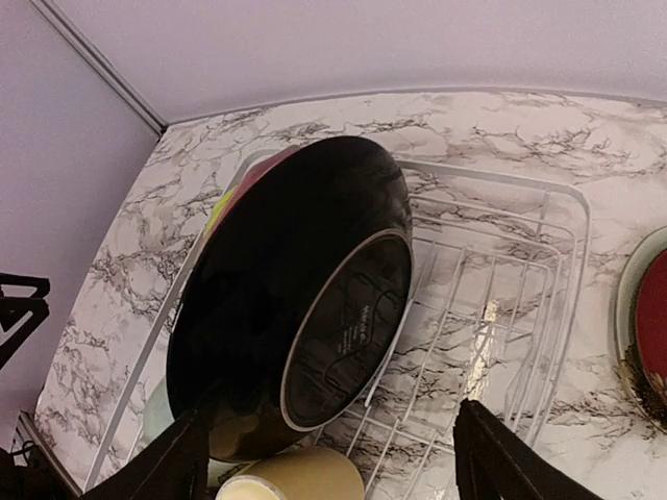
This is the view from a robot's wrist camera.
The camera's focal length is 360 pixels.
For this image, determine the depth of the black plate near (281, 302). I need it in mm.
149 millimeters
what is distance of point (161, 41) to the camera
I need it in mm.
536 millimeters
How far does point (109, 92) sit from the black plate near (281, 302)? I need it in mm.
790 millimeters
